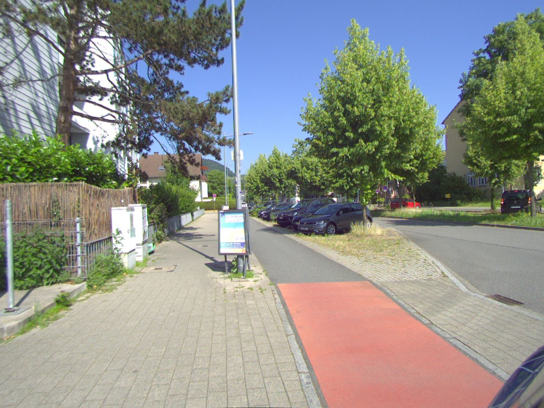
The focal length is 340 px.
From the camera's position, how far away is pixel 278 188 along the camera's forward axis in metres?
36.0

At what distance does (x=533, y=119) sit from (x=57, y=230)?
17862mm

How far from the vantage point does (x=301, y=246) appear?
37.3 feet

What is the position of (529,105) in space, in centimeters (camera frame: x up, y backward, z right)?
(407, -1492, 1105)

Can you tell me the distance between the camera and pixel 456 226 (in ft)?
53.6

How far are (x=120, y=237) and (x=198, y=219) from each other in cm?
2489

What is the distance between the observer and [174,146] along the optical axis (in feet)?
46.2

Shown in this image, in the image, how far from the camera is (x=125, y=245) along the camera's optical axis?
23.9 feet

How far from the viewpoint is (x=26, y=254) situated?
5449 mm

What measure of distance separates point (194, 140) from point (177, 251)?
4.36 m

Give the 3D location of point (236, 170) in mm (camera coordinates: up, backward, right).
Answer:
(669, -7000, -738)

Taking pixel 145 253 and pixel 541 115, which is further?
pixel 541 115

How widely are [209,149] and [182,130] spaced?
4.79ft

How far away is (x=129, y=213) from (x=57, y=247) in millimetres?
1993

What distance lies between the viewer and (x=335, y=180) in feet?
118

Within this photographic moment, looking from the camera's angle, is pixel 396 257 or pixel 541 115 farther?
pixel 541 115

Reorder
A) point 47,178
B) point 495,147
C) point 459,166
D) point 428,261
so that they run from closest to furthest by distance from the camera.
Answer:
point 47,178 → point 428,261 → point 495,147 → point 459,166

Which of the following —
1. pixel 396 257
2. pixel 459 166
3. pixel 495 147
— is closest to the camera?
pixel 396 257

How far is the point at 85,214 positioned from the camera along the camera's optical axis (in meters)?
6.07

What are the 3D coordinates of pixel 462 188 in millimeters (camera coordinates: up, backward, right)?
(1972, -44756, 24688)

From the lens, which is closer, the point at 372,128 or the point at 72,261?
the point at 72,261

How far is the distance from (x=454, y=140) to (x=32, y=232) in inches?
2265

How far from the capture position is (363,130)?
43.6 feet
